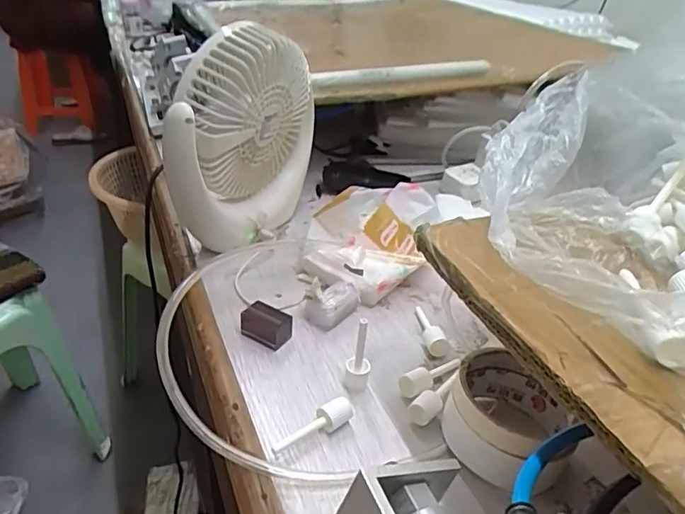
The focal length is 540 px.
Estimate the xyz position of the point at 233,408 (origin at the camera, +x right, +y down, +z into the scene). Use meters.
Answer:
(-0.078, 0.109, 0.392)

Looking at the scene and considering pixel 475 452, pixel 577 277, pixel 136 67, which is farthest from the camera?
pixel 136 67

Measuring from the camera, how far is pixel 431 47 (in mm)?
1177

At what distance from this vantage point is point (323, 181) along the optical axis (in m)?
0.712

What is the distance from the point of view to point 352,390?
1.396ft

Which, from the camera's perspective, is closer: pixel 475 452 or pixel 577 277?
pixel 577 277

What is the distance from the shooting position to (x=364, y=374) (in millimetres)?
425

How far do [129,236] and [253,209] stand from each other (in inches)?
22.50

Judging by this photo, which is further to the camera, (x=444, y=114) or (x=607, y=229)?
(x=444, y=114)

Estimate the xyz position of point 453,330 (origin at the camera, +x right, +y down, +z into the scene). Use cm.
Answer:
(9.9, 6.6, 48.6)

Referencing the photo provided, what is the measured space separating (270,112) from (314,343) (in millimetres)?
232

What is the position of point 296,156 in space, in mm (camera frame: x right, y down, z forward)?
(-52, -115, 626)

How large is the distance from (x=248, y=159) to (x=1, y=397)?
116.7cm

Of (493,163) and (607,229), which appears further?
(493,163)

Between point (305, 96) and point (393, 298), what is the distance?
0.768 feet

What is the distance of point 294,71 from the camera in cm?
54.3

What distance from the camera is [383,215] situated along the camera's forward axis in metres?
0.550

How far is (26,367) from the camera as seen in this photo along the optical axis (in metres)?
1.300

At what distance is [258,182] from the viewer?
586 millimetres

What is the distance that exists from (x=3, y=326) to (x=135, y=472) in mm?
475

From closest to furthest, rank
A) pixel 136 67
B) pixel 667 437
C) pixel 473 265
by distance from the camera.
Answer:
pixel 667 437 → pixel 473 265 → pixel 136 67

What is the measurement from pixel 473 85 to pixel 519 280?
19.97 inches

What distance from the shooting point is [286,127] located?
584mm
